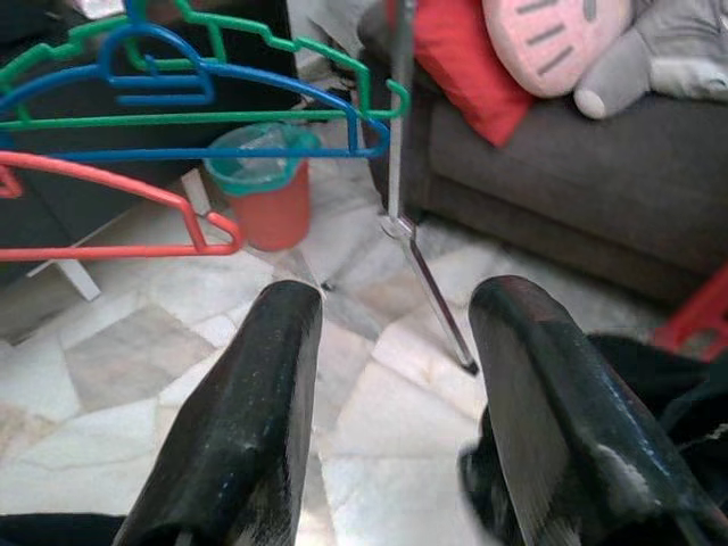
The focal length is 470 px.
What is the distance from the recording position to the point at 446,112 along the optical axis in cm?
99.2

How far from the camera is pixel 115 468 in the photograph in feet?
2.90

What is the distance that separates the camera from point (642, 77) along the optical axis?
0.85m

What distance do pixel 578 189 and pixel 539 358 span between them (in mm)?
959

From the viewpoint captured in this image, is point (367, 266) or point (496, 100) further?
point (367, 266)

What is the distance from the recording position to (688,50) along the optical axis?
0.81 m

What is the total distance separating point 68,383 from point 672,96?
137.2 centimetres

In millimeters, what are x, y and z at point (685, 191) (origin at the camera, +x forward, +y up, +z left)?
(843, 157, -587)

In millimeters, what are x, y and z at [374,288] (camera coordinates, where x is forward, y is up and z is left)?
(1180, -30, -22)

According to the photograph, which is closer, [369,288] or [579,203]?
[579,203]

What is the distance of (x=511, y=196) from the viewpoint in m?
1.02

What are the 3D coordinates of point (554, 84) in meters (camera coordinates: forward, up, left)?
(0.861, 0.360, -0.354)

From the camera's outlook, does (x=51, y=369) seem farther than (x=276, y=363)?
Yes

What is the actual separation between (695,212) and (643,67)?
0.28 metres

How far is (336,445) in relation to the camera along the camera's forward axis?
903mm

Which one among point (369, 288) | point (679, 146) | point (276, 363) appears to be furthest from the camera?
point (369, 288)

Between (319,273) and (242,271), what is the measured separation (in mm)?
204

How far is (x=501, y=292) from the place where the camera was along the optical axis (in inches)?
3.67

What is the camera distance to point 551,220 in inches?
40.25

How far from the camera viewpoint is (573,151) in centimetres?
90.0

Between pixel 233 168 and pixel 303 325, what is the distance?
3.778ft

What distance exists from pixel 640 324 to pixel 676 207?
13.05 inches

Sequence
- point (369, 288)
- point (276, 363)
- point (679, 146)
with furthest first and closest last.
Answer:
point (369, 288) → point (679, 146) → point (276, 363)
